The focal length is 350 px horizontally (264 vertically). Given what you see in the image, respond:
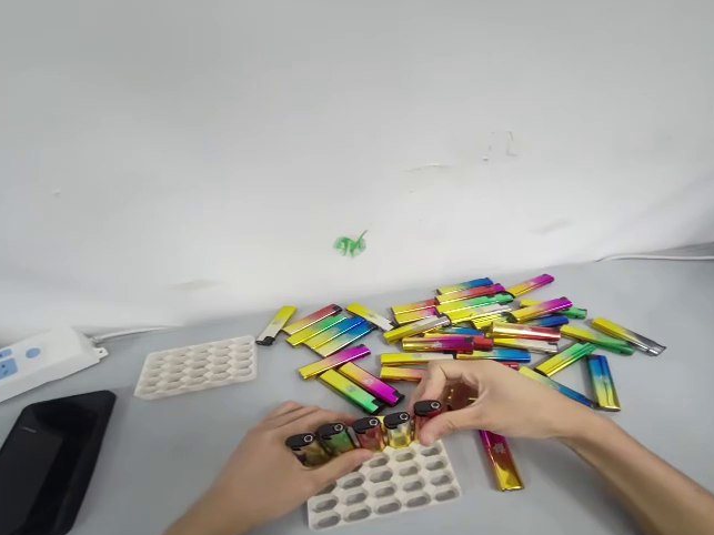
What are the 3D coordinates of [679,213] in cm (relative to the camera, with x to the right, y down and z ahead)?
(46.5, -10.6, 48.1)

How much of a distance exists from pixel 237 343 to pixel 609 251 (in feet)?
1.834

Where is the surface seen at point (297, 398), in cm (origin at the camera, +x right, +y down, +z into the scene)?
(-6.2, 17.9, 35.0)

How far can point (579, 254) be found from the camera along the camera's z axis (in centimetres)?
51.9

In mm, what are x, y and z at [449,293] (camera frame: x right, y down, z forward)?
(123, 45, 459)

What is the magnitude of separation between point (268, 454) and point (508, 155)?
0.427 m

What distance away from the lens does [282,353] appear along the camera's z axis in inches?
16.10

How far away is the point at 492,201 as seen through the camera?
0.424 m

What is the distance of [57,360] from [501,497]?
48.5cm

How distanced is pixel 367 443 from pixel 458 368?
113 millimetres

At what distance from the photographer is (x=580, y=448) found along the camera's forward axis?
0.659 ft

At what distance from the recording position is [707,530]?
0.149 m

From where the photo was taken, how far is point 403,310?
440mm

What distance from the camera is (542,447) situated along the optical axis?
0.850ft

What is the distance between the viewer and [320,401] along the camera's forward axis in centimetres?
34.5

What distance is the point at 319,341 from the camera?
0.410 metres
